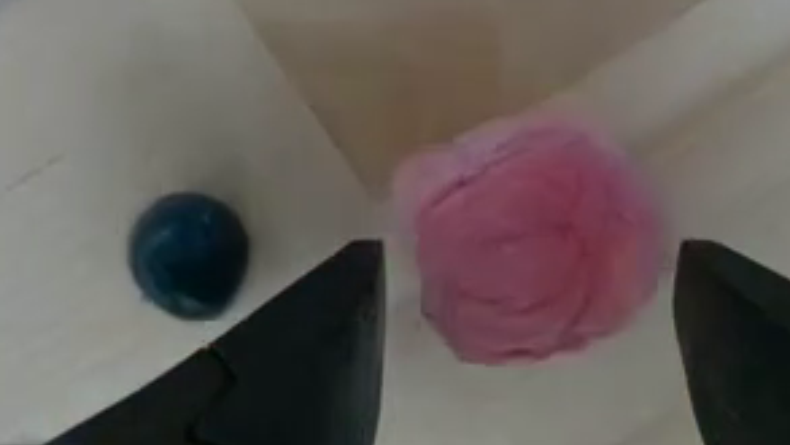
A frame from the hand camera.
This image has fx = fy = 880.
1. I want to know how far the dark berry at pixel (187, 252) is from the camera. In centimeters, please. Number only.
11.3
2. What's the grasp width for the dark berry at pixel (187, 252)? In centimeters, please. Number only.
1.6
